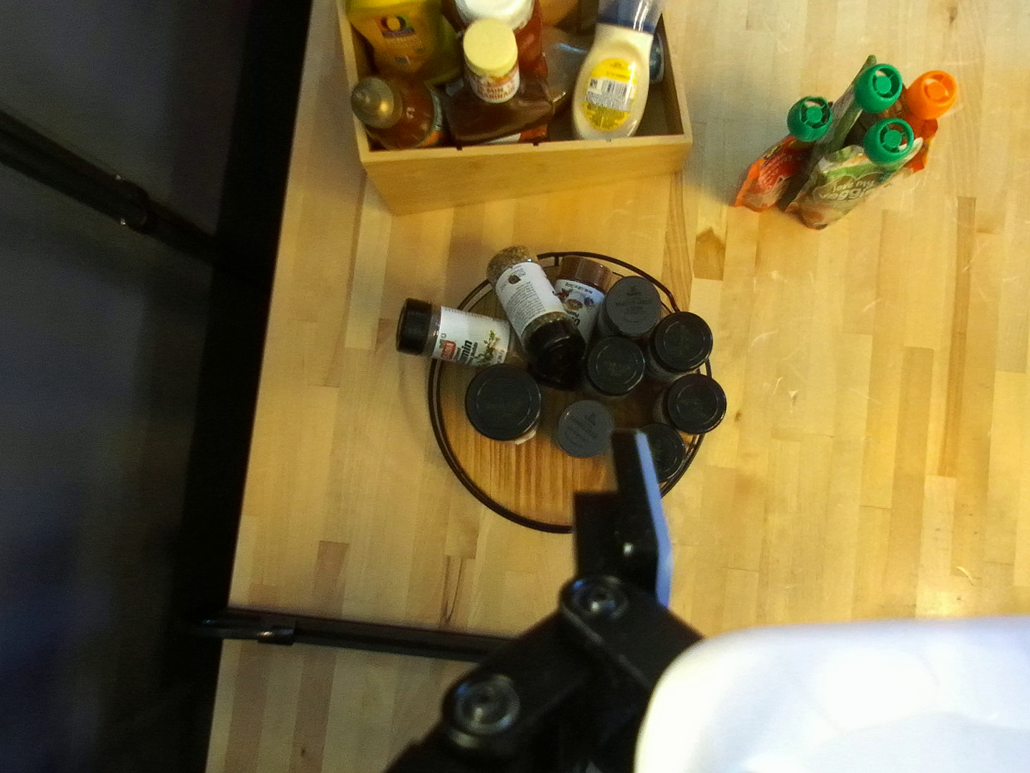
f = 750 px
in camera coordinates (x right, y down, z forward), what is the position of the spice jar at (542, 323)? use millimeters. (-3, -61, 571)
